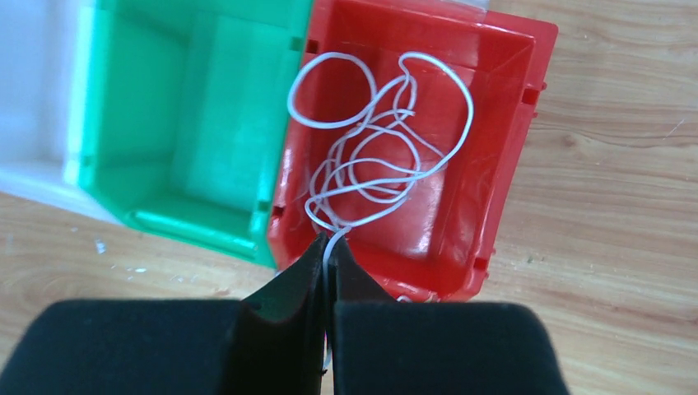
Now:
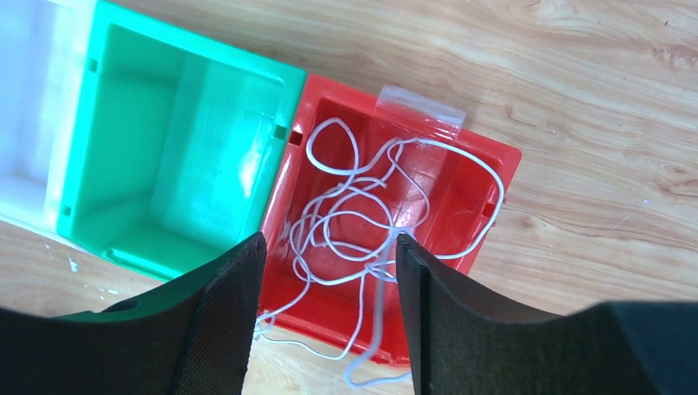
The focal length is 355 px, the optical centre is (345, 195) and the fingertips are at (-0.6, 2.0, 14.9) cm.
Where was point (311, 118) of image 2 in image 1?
[326, 23]
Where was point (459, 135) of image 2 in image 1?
[485, 16]
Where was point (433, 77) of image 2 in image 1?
out of view
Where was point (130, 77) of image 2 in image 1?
[142, 22]
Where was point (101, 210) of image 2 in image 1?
[122, 164]
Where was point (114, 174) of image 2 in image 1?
[133, 128]
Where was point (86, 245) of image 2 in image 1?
[109, 203]
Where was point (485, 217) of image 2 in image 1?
[526, 105]
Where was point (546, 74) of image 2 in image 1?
out of view
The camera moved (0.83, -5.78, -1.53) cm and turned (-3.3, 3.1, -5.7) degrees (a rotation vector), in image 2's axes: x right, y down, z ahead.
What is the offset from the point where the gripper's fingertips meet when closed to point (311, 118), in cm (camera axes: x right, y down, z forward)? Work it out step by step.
Match in image 1: (326, 23)
Lens distortion: small
Without the rotation = (326, 23) rotated by (3.3, -3.1, 5.7) degrees = (325, -6)
Disparity in y = -6 - 118 = -124 px
Pixels from centre = -6 - 195 = -201 px
Depth = (focal length · move down - pixels from centre · move ahead) / disparity = (355 · (-5.78) - (-201) · (-1.53)) / (-124) = (-2051.9 - 307.53) / (-124) = -2359.43 / (-124) = 19.0 cm
Right of the camera = (x - centre x) · depth / focal length = (311 - 345) · 19.0 / 355 = -1.8 cm
Down from the camera = (y - centre y) · depth / focal length = (118 - 195) · 19.0 / 355 = -4.1 cm
From the fingertips = (right, down, depth) - fingertips = (-1.8, -4.1, 19.0) - (-0.6, 2.0, 14.9) = (-1.2, -6.1, 4.1) cm
Between the fingers? no
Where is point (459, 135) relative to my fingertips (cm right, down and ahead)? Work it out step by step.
Match in image 1: (485, 16)
Lens distortion: small
Without the rotation = (485, 16) rotated by (3.3, -3.1, 5.7) degrees = (485, 8)
Disparity in y = 8 - 135 = -127 px
Pixels from centre = 8 - 195 = -187 px
Depth = (focal length · move down - pixels from centre · move ahead) / disparity = (355 · (-5.78) - (-187) · (-1.53)) / (-127) = (-2051.9 - 286.11) / (-127) = -2338.01 / (-127) = 18.4 cm
Right of the camera = (x - centre x) · depth / focal length = (459 - 345) · 18.4 / 355 = 5.9 cm
Down from the camera = (y - centre y) · depth / focal length = (135 - 195) · 18.4 / 355 = -3.1 cm
From the fingertips = (right, down, depth) - fingertips = (5.9, -3.1, 18.4) - (-0.6, 2.0, 14.9) = (6.5, -5.1, 3.5) cm
Between the fingers? no
